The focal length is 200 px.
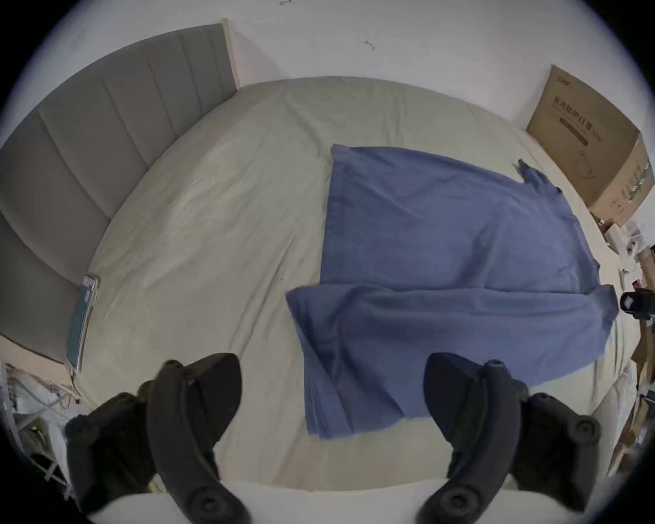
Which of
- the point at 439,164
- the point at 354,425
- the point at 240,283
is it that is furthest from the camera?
the point at 439,164

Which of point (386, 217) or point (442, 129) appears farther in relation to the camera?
point (442, 129)

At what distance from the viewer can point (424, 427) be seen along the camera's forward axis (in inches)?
4.84

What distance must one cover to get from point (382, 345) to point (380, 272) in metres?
0.070

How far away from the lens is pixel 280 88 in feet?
1.795

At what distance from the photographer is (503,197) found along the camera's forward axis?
0.849 feet

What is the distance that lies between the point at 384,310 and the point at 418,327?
35mm

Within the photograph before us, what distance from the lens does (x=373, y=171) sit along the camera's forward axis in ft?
0.888

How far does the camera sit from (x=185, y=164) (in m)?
0.316

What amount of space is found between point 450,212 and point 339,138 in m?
0.226

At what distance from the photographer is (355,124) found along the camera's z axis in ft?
1.152

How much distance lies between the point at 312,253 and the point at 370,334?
9.7cm

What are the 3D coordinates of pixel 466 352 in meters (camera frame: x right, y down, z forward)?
(0.132, 0.086, 0.152)

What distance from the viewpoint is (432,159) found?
0.295 meters

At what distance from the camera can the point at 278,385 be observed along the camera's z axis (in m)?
0.148

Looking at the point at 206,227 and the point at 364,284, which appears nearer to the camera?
the point at 364,284

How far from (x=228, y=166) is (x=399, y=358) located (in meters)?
0.358

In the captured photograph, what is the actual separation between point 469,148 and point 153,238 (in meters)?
0.613

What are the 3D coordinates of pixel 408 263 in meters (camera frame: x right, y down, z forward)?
(0.083, 0.002, 0.199)

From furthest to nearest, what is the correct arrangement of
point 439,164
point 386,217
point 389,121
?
1. point 389,121
2. point 439,164
3. point 386,217

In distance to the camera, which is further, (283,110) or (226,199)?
(283,110)

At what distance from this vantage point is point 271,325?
0.173m

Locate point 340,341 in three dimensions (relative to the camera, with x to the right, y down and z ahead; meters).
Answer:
(0.010, 0.067, 0.164)
